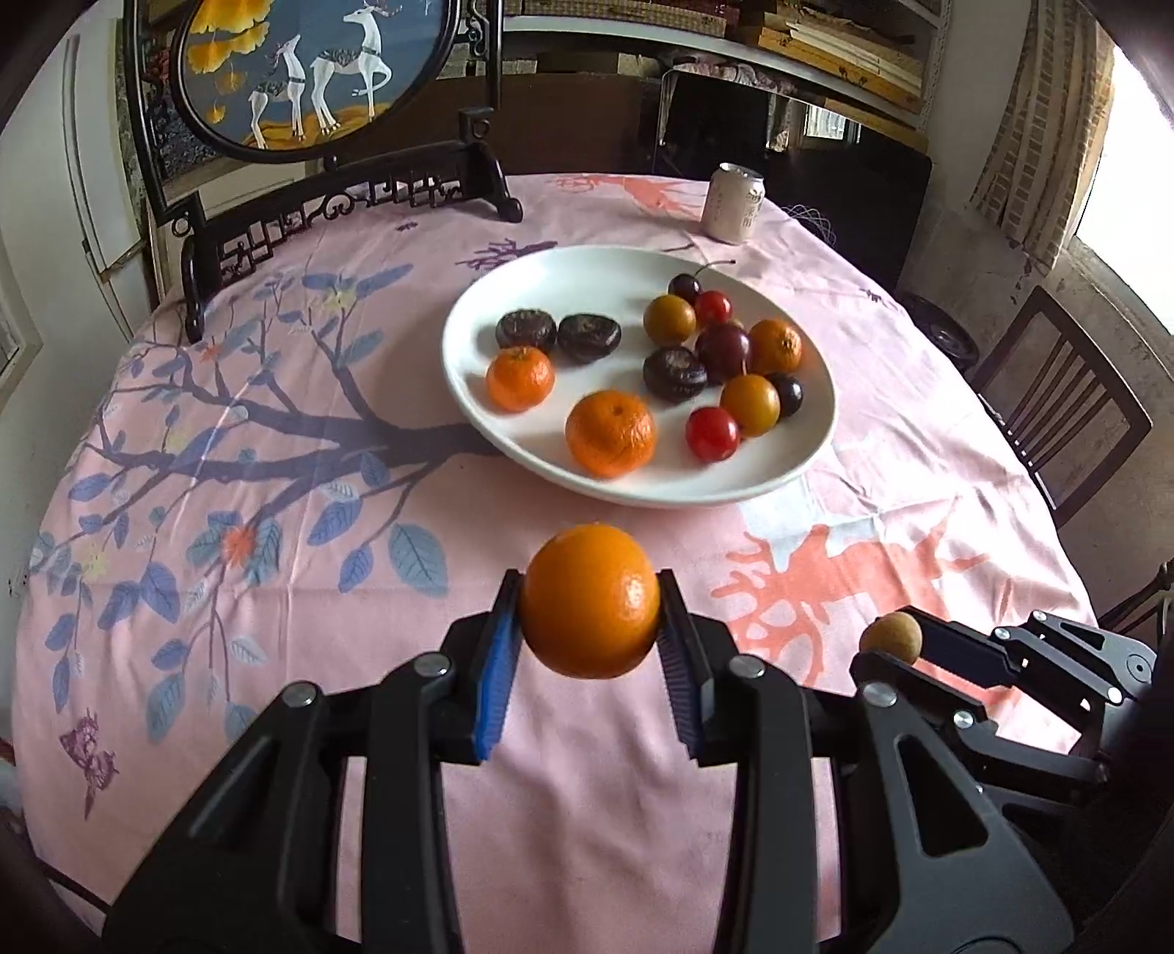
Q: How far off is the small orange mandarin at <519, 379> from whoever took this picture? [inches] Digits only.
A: 9
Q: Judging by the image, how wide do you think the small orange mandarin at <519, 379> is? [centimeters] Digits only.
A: 4
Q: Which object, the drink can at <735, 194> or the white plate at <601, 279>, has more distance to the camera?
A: drink can
